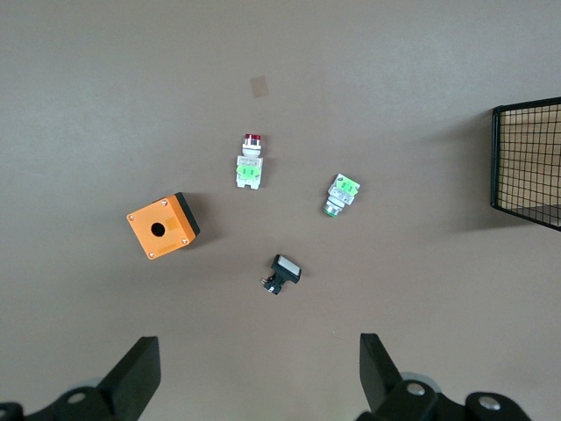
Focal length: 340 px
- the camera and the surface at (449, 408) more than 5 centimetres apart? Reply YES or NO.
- YES
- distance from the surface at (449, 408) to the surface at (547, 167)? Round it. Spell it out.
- fifty-one centimetres
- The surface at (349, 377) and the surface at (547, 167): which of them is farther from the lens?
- the surface at (349, 377)
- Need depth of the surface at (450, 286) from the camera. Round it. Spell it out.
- fifty-eight centimetres
